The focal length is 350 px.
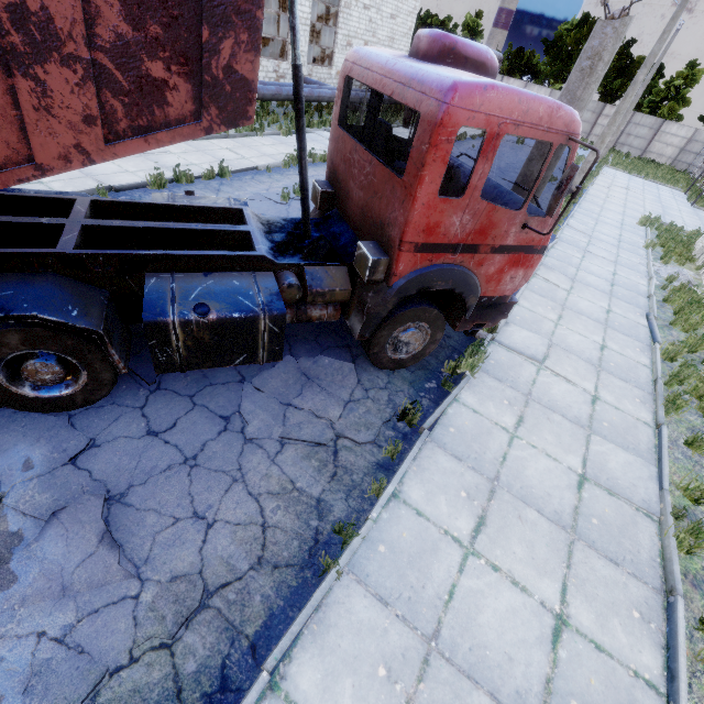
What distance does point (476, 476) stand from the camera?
4.55 meters

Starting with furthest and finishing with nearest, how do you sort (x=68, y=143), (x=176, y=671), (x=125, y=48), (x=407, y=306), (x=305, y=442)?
(x=407, y=306) > (x=305, y=442) > (x=176, y=671) > (x=68, y=143) > (x=125, y=48)

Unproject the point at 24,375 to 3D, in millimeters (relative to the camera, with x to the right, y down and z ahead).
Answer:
(-3296, 238, 3545)

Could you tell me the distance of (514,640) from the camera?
3307 mm

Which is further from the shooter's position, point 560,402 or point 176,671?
point 560,402

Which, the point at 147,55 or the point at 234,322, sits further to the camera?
the point at 234,322

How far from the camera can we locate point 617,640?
3480 millimetres

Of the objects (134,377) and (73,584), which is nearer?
(73,584)

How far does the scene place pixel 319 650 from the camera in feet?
9.76

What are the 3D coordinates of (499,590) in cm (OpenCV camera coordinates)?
(152, 244, 361)

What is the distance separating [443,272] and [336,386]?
7.24 feet

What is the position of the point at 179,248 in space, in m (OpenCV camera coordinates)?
(-2.18, -1.32, 4.46)

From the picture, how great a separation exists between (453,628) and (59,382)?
466 centimetres

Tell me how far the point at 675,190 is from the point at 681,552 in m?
33.9

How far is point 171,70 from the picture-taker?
7.45 feet

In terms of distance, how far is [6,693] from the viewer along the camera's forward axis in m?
2.45

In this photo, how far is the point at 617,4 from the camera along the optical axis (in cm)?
7681

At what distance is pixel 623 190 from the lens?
72.6ft

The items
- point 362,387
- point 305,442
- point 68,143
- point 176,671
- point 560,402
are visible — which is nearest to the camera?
point 68,143

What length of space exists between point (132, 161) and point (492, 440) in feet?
38.1

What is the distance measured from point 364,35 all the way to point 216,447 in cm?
3211

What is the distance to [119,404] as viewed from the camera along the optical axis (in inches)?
169

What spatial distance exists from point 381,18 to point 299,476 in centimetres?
3397
